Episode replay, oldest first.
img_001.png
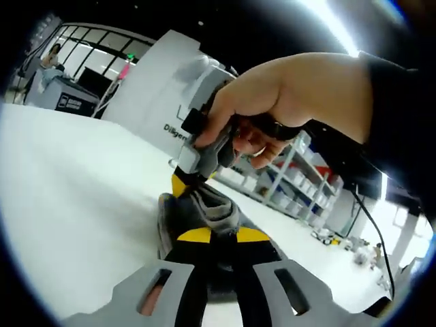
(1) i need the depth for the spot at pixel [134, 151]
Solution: 43.3cm
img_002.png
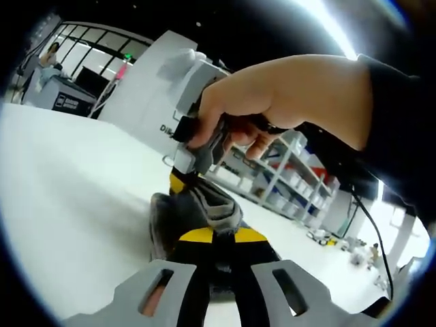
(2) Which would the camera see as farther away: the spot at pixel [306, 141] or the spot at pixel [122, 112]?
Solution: the spot at pixel [306, 141]
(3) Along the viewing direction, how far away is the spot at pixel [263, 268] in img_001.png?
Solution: 5.8cm
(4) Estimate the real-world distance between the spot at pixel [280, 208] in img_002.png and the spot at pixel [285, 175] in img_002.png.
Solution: 73.6cm
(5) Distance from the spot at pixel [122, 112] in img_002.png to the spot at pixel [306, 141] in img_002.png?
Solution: 360.3cm
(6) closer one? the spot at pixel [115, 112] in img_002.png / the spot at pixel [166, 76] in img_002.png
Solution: the spot at pixel [166, 76] in img_002.png
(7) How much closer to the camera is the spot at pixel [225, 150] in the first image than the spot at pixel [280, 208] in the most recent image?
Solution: 266.2cm
